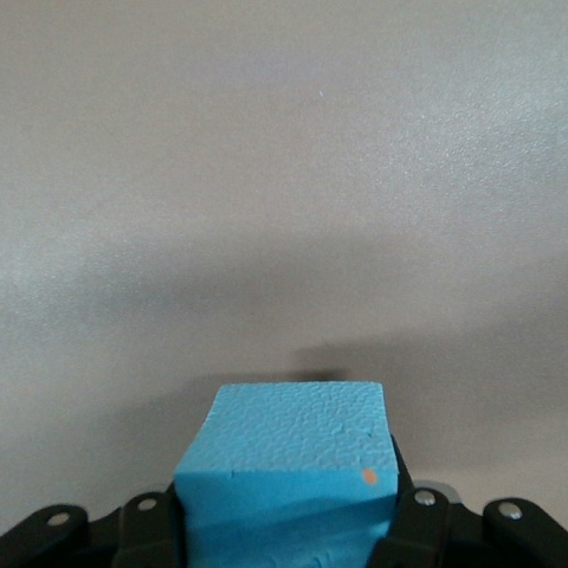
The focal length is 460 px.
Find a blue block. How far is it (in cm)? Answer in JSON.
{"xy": [285, 478], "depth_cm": 11.7}
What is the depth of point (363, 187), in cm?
19.5
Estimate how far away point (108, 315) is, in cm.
20.5
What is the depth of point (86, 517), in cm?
11.2
